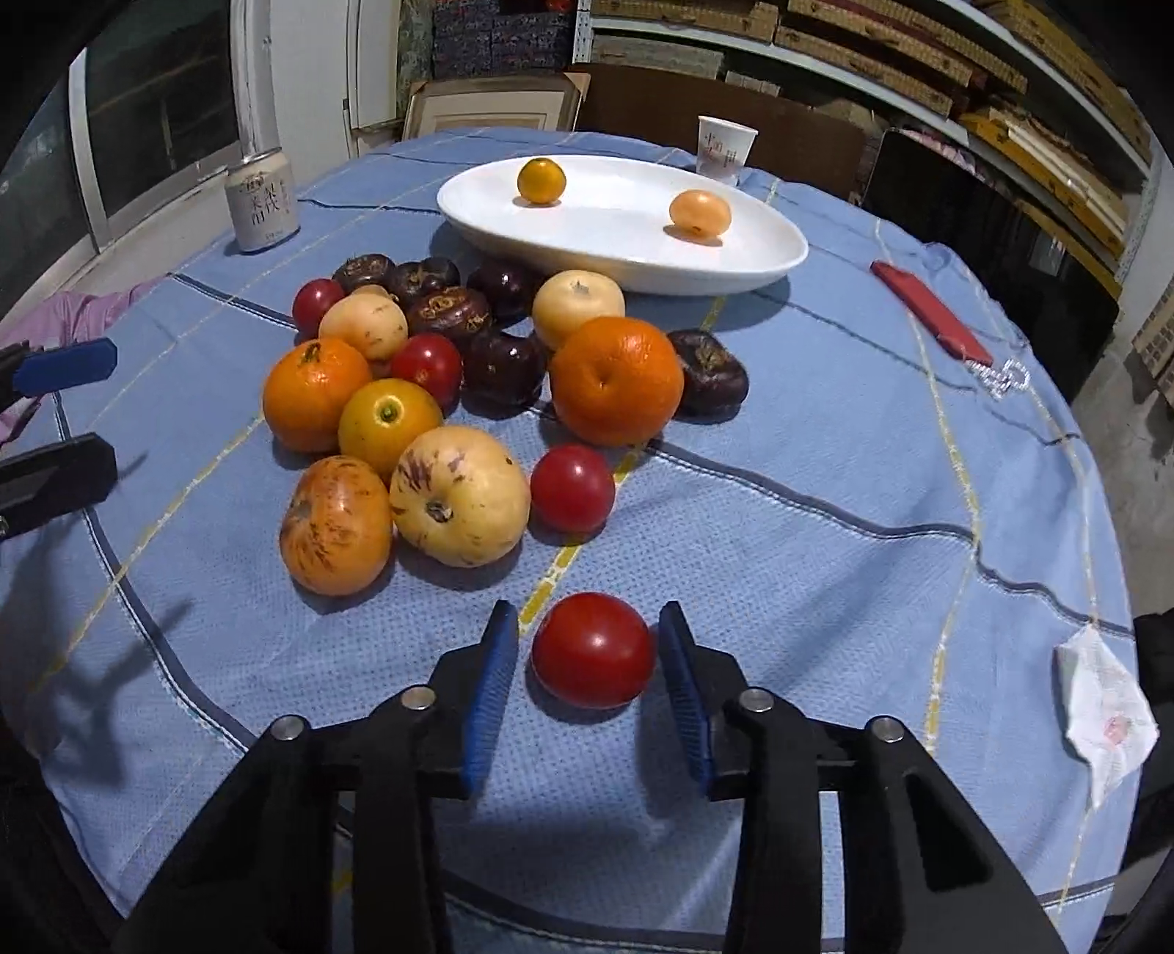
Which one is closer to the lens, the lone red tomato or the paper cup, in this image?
The lone red tomato.

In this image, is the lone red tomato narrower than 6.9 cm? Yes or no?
Yes.

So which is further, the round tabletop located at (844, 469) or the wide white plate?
The wide white plate.

